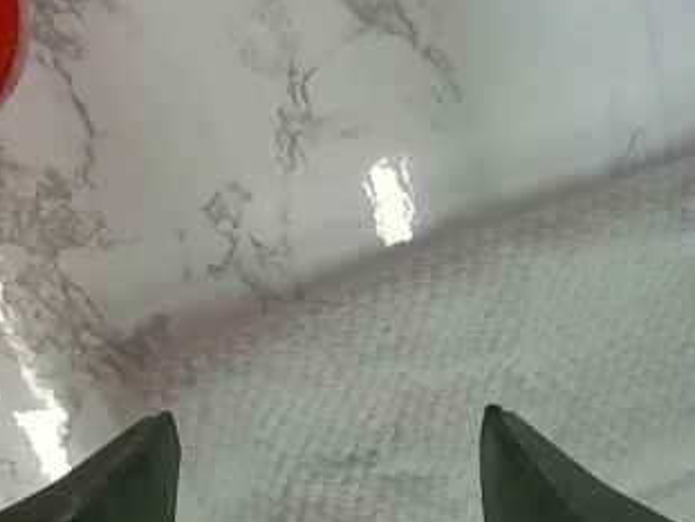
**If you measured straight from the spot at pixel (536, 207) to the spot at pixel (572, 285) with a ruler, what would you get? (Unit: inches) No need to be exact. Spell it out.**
one inch

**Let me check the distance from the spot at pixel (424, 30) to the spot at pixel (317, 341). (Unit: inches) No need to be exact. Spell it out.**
three inches

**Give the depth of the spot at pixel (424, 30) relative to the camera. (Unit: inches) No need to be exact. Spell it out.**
nine inches

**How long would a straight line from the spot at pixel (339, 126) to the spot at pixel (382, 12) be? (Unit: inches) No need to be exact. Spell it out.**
one inch

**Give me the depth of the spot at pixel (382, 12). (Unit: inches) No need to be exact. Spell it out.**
nine inches

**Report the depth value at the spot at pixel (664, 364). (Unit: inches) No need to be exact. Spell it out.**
ten inches

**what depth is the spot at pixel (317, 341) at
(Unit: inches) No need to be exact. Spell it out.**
nine inches

